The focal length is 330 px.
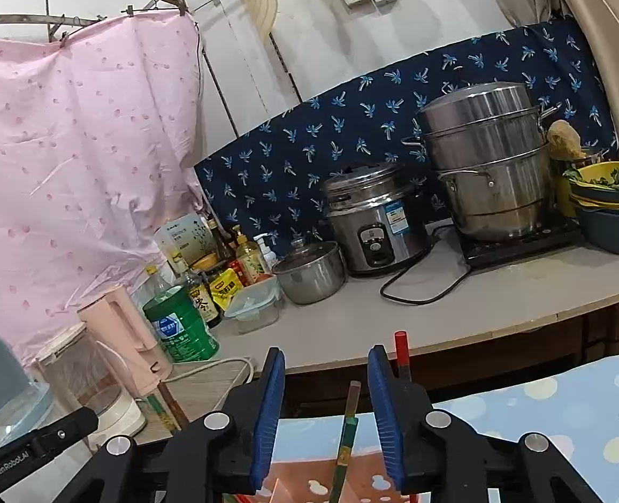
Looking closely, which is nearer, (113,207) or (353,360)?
(353,360)

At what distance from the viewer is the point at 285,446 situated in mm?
440

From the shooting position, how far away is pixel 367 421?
0.425 meters

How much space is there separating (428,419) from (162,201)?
1149mm

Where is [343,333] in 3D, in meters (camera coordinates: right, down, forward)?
(0.066, 0.161, 0.638)

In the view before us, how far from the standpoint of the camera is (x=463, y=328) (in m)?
0.488

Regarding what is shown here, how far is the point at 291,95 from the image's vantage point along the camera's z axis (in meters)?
1.099

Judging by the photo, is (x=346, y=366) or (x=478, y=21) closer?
(x=346, y=366)

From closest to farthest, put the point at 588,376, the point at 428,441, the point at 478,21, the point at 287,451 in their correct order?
1. the point at 428,441
2. the point at 588,376
3. the point at 287,451
4. the point at 478,21

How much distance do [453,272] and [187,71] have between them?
45.48 inches

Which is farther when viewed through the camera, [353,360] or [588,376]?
[353,360]

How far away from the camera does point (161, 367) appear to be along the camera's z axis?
2.224 feet

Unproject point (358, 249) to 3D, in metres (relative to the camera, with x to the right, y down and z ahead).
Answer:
(0.121, -0.006, 0.811)

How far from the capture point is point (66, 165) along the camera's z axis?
0.711m

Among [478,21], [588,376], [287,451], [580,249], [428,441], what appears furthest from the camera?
[478,21]

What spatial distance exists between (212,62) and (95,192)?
2.315 ft

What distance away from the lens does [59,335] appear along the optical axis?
489 mm

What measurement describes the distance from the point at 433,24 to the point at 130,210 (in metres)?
1.153

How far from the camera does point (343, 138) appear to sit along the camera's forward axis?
99.4 cm

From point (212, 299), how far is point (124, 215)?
38.3cm

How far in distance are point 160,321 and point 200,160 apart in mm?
708

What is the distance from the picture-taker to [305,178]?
43.13 inches

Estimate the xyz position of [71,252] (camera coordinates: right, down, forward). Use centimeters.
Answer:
(-60.1, -1.0, 68.0)
